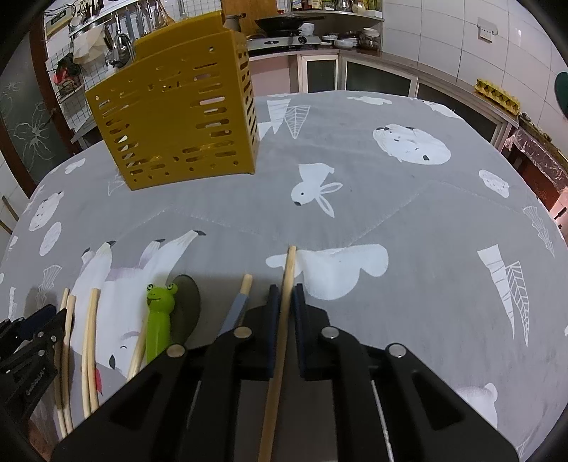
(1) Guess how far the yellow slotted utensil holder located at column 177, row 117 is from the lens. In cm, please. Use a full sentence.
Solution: The range from the camera to the yellow slotted utensil holder located at column 177, row 117 is 14.9 cm.
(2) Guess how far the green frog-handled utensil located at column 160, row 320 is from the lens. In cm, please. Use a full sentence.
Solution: The range from the camera to the green frog-handled utensil located at column 160, row 320 is 10.5 cm.
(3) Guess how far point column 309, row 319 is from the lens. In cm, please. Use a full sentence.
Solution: The range from the camera to point column 309, row 319 is 8.5 cm.
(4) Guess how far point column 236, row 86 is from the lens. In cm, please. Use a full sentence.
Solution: The range from the camera to point column 236, row 86 is 13.6 cm.
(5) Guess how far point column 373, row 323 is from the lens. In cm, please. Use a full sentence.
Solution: The range from the camera to point column 373, row 323 is 11.0 cm.
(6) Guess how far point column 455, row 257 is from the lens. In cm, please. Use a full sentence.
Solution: The range from the camera to point column 455, row 257 is 12.8 cm.
